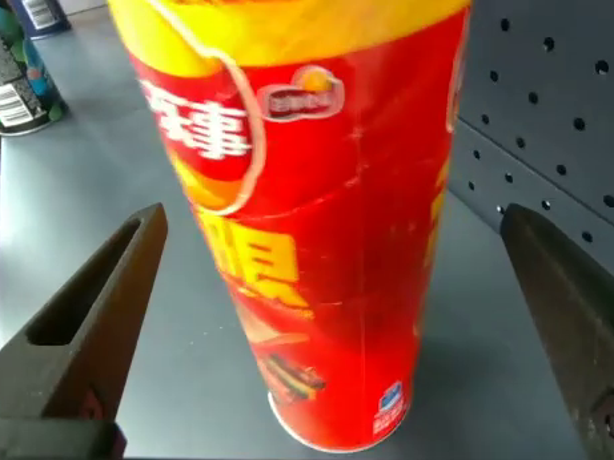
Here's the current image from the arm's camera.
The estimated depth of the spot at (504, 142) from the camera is 240 mm.
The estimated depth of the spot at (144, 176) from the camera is 340 mm.
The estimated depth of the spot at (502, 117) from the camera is 235 mm.
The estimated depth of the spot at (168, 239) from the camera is 291 mm.
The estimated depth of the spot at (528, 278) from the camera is 110 mm.
